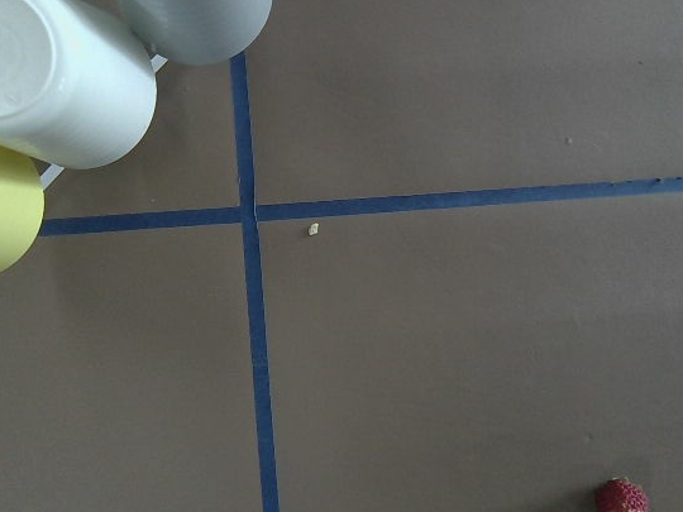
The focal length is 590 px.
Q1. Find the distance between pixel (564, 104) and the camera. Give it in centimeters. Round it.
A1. 37 centimeters

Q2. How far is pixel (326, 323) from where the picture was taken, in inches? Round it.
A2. 14 inches

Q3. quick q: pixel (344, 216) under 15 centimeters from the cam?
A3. no

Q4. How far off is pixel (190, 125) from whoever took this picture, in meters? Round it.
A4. 0.36 meters

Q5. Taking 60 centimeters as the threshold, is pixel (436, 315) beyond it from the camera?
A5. no

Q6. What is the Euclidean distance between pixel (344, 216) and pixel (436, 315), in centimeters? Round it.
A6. 8 centimeters

